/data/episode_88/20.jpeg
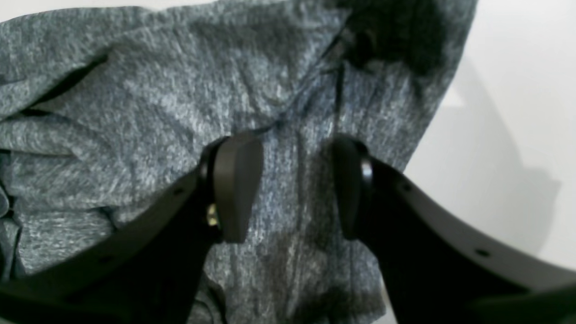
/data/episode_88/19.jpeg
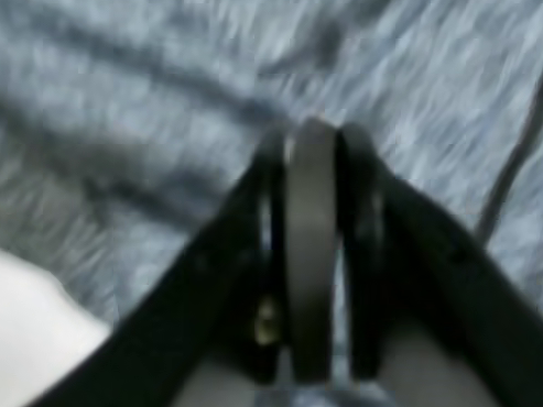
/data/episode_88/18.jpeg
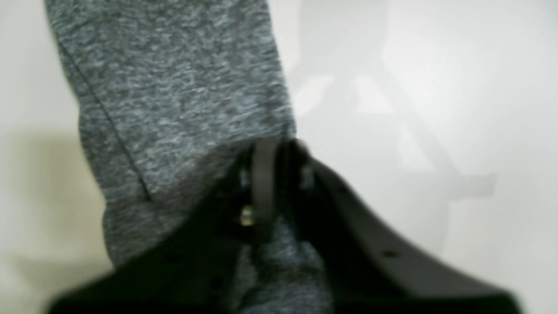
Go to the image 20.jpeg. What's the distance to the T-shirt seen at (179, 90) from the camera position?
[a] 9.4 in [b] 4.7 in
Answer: b
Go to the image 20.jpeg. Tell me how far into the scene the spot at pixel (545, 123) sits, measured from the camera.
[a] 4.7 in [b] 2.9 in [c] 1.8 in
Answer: a
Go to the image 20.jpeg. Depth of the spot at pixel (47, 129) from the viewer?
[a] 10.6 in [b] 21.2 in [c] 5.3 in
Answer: c
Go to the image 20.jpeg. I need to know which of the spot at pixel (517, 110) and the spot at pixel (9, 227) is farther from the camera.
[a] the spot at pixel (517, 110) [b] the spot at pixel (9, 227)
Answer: b
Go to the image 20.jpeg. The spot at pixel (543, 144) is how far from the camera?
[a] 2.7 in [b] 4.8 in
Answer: b
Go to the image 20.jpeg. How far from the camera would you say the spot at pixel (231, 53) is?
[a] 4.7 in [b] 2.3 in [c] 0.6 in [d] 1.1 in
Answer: a
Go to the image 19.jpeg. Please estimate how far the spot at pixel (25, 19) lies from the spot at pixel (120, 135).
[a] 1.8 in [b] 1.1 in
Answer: a
